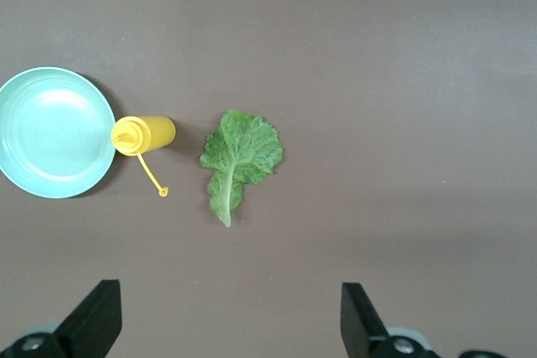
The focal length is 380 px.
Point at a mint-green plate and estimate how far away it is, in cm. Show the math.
Position in the image: (50, 131)
Opposite edges: (50, 67), (50, 197)
Apparent size = 197 - 67 = 130 px
Real size ~ 19.8 cm
Distance = focal length * real size / apparent size = 380 * 19.8 / 130 = 57.9 cm
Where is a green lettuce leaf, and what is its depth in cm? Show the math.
Position in the image: (240, 158)
Opposite edges: (209, 193), (265, 121)
Apparent size = sqrt((265 - 209)**2 + (193 - 121)**2) = 91 px
Real size ~ 14.2 cm
Distance = focal length * real size / apparent size = 380 * 14.2 / 91 = 59.3 cm
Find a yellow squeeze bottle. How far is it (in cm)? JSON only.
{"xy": [143, 133], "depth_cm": 44.3}
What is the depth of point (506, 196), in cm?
59.0
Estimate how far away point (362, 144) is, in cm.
58.4
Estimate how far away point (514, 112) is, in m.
0.574
